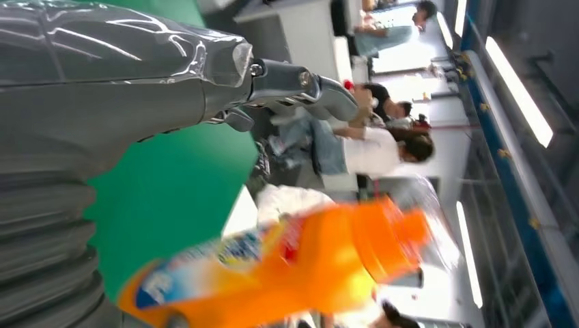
- I want to know how far the point at x=394, y=152 is from the camera. I need it in feet.
- 6.6 feet
